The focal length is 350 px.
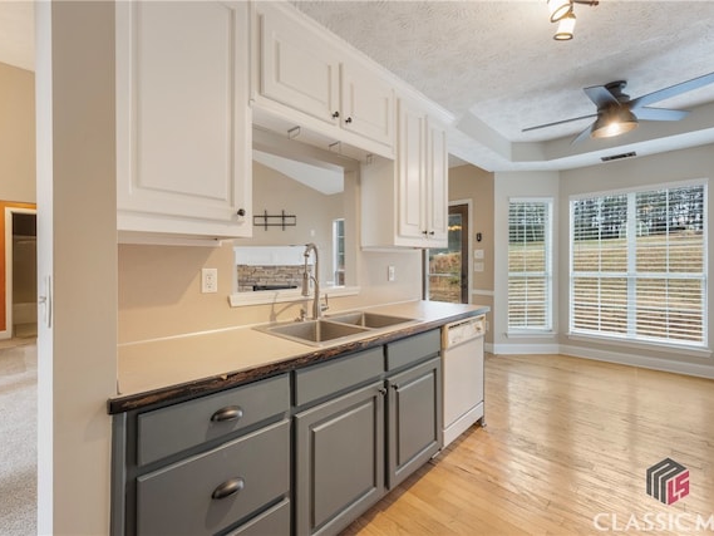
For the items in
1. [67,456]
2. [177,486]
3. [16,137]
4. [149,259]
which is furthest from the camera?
[16,137]

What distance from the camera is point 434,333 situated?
2.16m

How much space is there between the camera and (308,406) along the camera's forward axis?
1408mm

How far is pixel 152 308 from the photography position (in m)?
1.55

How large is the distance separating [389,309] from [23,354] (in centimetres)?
506

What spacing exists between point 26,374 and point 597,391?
5989 mm

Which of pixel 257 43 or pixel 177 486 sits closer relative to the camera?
pixel 177 486

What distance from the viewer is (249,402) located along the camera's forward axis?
1.21 metres

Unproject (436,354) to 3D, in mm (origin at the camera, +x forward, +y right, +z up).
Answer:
(2180, 484, -533)

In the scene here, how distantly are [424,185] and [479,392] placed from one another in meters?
1.63

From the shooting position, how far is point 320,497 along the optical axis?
4.77 ft

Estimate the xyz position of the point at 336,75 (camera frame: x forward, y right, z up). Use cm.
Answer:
(198, -12, 108)

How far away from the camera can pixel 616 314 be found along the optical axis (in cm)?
456

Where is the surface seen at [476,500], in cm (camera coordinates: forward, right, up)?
(192, 64, -126)

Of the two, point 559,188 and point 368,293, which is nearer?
point 368,293

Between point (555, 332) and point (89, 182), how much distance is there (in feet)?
17.8

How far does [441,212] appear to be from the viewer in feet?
9.51

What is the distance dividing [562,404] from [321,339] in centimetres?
244

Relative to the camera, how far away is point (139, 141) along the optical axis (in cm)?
120

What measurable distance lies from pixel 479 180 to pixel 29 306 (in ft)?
25.9

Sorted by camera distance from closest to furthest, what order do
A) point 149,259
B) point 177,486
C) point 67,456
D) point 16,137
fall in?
point 67,456 → point 177,486 → point 149,259 → point 16,137

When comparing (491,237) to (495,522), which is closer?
(495,522)

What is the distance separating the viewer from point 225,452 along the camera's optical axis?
3.77 feet
